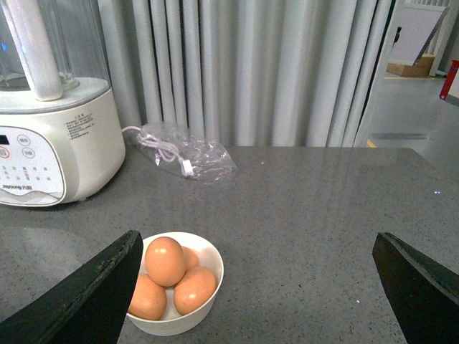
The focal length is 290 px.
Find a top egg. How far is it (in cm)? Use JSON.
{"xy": [166, 263], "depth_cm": 28.0}
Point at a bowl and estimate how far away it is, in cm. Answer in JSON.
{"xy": [173, 324], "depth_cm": 26.0}
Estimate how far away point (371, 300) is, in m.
0.32
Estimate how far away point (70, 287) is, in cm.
7.0
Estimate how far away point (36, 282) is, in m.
0.34
